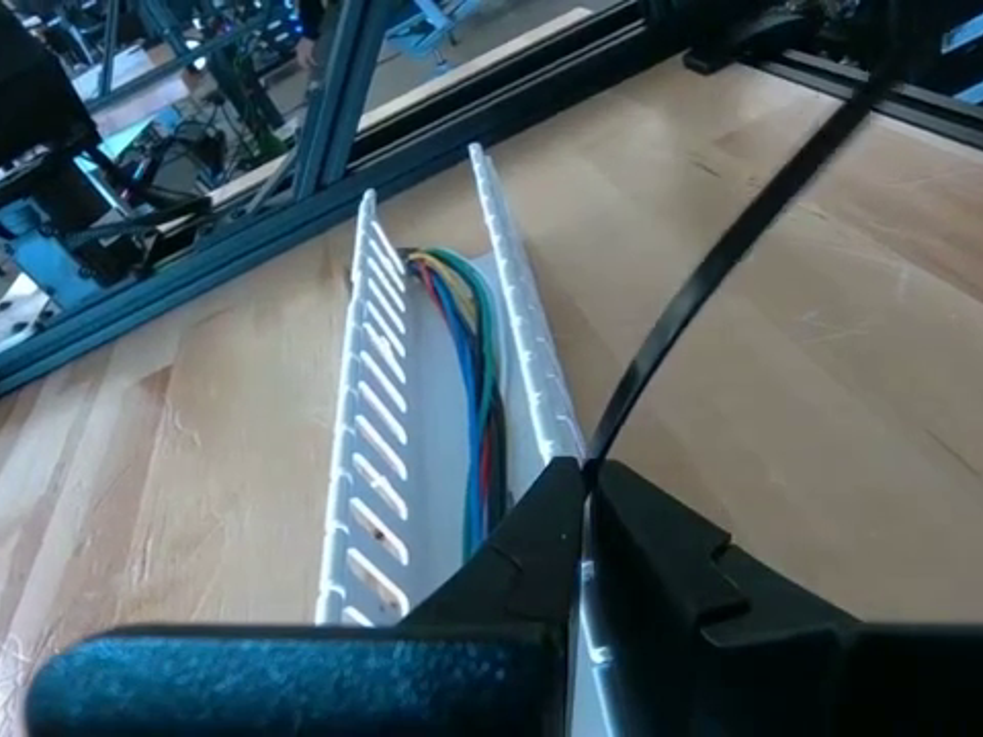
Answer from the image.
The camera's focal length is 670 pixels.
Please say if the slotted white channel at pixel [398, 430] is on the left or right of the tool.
Left!
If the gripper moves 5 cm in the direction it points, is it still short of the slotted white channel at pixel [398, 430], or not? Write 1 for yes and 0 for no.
1
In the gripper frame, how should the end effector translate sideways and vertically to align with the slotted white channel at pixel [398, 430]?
Left: 5.3 cm, down: 3.5 cm
